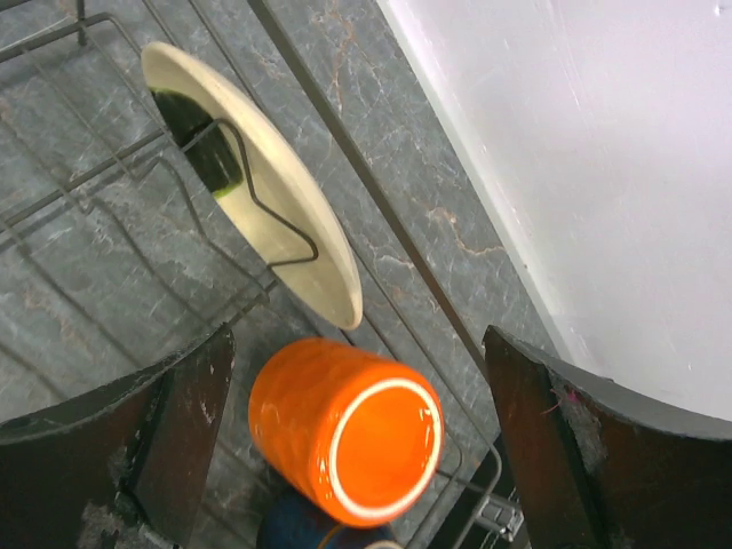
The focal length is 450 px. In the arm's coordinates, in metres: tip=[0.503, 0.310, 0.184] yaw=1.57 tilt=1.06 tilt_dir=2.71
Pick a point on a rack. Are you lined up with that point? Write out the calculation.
Rack: at (153, 154)
Spot straight below the gripper: (207, 321)
Gap right in the image ≈ -0.033 m
Gap up in the image ≈ 0.098 m
Image right, in the arm's axes = (cos(yaw), sin(yaw)) = (cos(1.57), sin(1.57)) = (0.001, 1.000)
Image up, in the arm's axes = (-sin(yaw), cos(yaw)) = (-1.000, 0.001)
Move = gap right × image right + gap up × image up = -0.033 × (0.001, 1.000) + 0.098 × (-1.000, 0.001) = (-0.098, -0.033) m
Goal = tip + move = (0.503, 0.310) + (-0.098, -0.033) = (0.405, 0.277) m
Distance to move = √((-0.098)² + (-0.033)²) = 0.103 m
Lined up (within 0.02 m)? 0.103 ≥ 0.02, so no
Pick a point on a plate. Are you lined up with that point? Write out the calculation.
Plate: at (191, 96)
Spot straight below the gripper: (207, 321)
Gap right in the image ≈ -0.033 m
Gap up in the image ≈ 0.104 m
Image right, in the arm's axes = (cos(yaw), sin(yaw)) = (cos(1.57), sin(1.57)) = (0.001, 1.000)
Image up, in the arm's axes = (-sin(yaw), cos(yaw)) = (-1.000, 0.001)
Move = gap right × image right + gap up × image up = -0.033 × (0.001, 1.000) + 0.104 × (-1.000, 0.001) = (-0.104, -0.033) m
Goal = tip + move = (0.503, 0.310) + (-0.104, -0.033) = (0.399, 0.277) m
Distance to move = √((-0.104)² + (-0.033)²) = 0.109 m
Lined up (within 0.02 m)? 0.109 ≥ 0.02, so no
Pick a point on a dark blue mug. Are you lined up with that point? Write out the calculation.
Dark blue mug: at (295, 525)
Spot straight below the gripper: (207, 321)
Gap right in the image ≈ 0.033 m
Gap up in the image ≈ -0.115 m
Image right, in the arm's axes = (cos(yaw), sin(yaw)) = (cos(1.57), sin(1.57)) = (0.001, 1.000)
Image up, in the arm's axes = (-sin(yaw), cos(yaw)) = (-1.000, 0.001)
Move = gap right × image right + gap up × image up = 0.033 × (0.001, 1.000) + (-0.115) × (-1.000, 0.001) = (0.115, 0.033) m
Goal = tip + move = (0.503, 0.310) + (0.115, 0.033) = (0.618, 0.343) m
Distance to move = √(0.115² + 0.033²) = 0.120 m
Lined up (within 0.02 m)? 0.120 ≥ 0.02, so no
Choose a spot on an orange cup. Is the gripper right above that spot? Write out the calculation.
Orange cup: at (347, 420)
Spot straight below the gripper: (207, 321)
Gap right in the image ≈ 0.033 m
Gap up in the image ≈ -0.045 m
Image right, in the arm's axes = (cos(yaw), sin(yaw)) = (cos(1.57), sin(1.57)) = (0.001, 1.000)
Image up, in the arm's axes = (-sin(yaw), cos(yaw)) = (-1.000, 0.001)
Move = gap right × image right + gap up × image up = 0.033 × (0.001, 1.000) + (-0.045) × (-1.000, 0.001) = (0.045, 0.033) m
Goal = tip + move = (0.503, 0.310) + (0.045, 0.033) = (0.548, 0.343) m
Distance to move = √(0.045² + 0.033²) = 0.056 m
Lined up (within 0.02 m)? 0.056 ≥ 0.02, so no
